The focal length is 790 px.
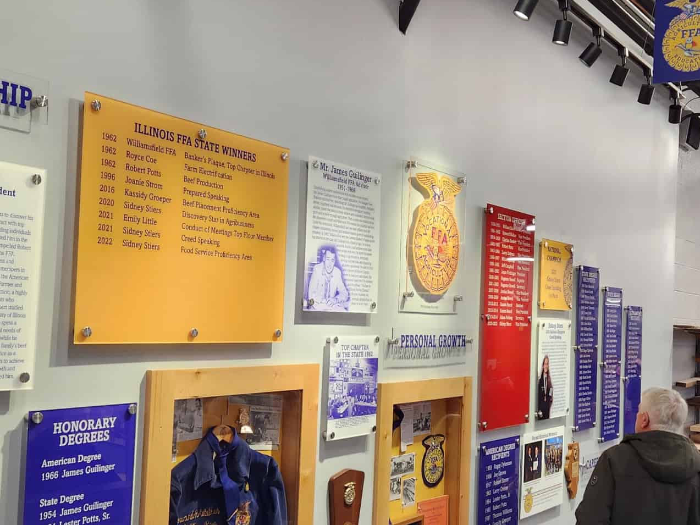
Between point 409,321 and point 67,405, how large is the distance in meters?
1.40

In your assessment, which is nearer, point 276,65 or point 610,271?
point 276,65

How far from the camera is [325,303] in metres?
2.68

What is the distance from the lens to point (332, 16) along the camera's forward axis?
280cm

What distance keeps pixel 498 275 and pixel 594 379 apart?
1.16 meters

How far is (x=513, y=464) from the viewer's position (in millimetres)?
3599

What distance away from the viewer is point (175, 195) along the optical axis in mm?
2247

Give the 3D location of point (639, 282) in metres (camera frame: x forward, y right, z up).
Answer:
(4.79, 1.83, -0.12)

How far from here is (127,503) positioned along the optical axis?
210 cm

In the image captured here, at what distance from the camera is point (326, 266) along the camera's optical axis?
2702 mm

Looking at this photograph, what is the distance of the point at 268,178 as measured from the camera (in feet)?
8.21

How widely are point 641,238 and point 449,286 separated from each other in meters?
2.11

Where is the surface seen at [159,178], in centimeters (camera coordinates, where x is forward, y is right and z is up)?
(223, -50, 22)

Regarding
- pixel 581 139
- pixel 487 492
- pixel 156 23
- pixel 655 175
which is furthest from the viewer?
pixel 655 175

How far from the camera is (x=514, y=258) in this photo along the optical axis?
3643 millimetres

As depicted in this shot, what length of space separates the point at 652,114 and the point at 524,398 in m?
2.43

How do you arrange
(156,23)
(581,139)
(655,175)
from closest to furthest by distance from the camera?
(156,23), (581,139), (655,175)

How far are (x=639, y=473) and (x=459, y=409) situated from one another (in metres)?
0.79

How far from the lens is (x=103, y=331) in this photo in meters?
2.07

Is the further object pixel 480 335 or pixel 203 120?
pixel 480 335

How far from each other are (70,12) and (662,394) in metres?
2.59

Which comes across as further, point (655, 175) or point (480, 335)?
point (655, 175)

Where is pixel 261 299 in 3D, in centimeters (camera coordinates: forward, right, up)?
(246, -26, -11)
